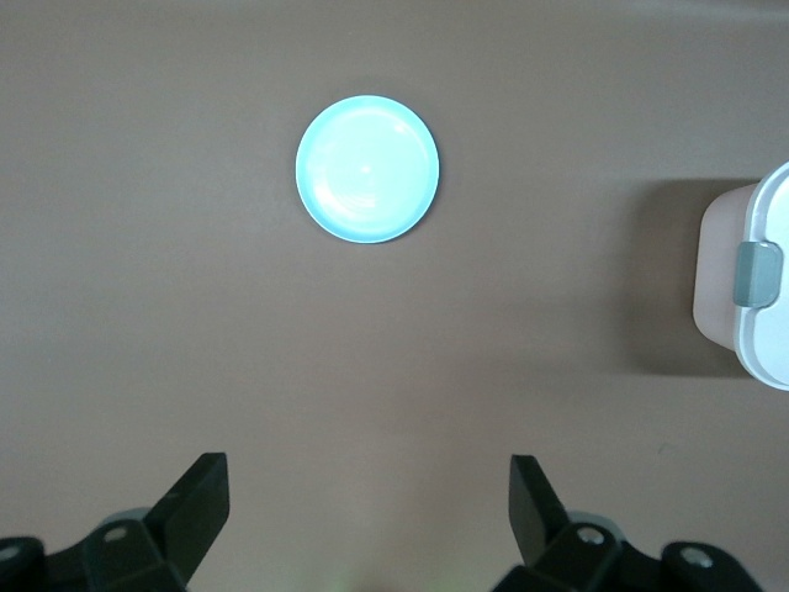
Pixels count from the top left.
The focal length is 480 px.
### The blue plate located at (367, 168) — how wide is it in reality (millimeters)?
187 millimeters

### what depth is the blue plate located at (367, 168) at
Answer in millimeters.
623 millimeters

